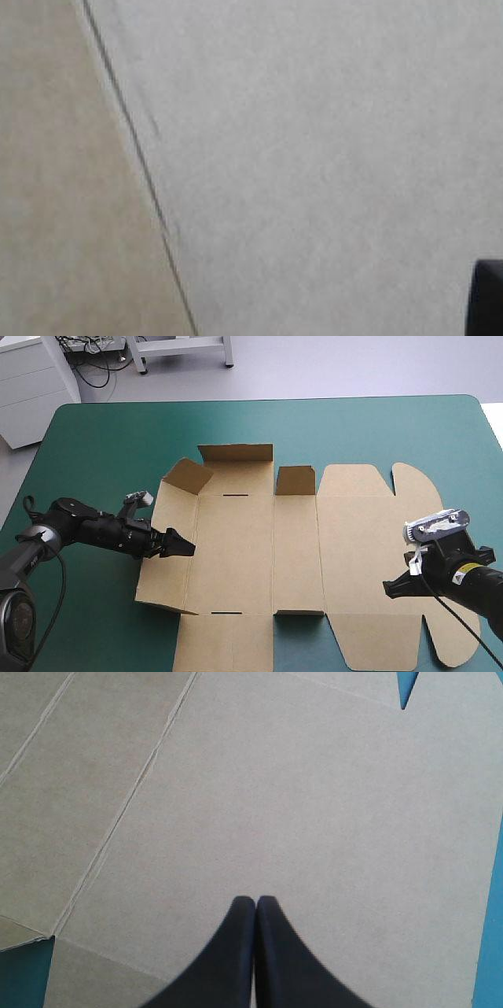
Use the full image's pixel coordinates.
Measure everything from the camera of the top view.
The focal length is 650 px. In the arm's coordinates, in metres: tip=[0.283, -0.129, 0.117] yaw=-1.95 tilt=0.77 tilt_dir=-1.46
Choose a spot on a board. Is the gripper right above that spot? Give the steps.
Board: at (325, 96)
Going straight down, the gripper lands at: (118, 275)
Gap right in the picture ~ 0.075 m
Gap up in the picture ~ 0.043 m
Picture right, in the arm's axes = (cos(yaw), sin(yaw)) = (cos(-1.95), sin(-1.95)) = (-0.370, -0.929)
Picture up, in the arm's axes = (-sin(yaw), cos(yaw)) = (0.929, -0.370)
Move = gap right * picture right + gap up * picture up = 0.075 * (-0.370, -0.929) + 0.043 * (0.929, -0.370) = (0.012, -0.086) m
Target = tip + move = (0.283, -0.129) + (0.012, -0.086) = (0.295, -0.215) m
Length of the move = sqrt(0.012**2 + (-0.086)**2) = 0.087 m
Lined up (within 0.02 m)? 0.087 >= 0.02, so no
